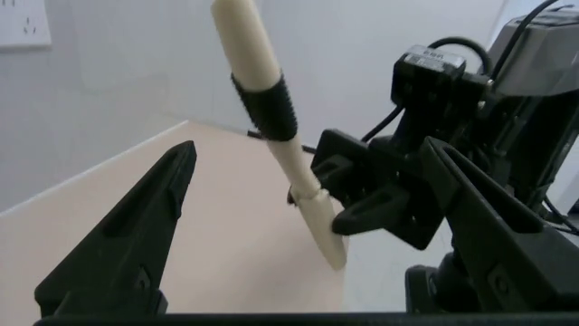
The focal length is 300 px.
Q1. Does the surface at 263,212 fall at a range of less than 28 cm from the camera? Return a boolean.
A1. False

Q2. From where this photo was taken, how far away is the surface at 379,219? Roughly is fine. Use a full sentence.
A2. In this image, the depth of the surface at 379,219 is roughly 21 cm.

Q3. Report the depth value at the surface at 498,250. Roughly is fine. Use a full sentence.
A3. The distance between the lens and the surface at 498,250 is 8 cm.

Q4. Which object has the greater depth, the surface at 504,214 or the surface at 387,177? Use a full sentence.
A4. Of the surface at 504,214 and the surface at 387,177, the one with the larger depth is the surface at 387,177.

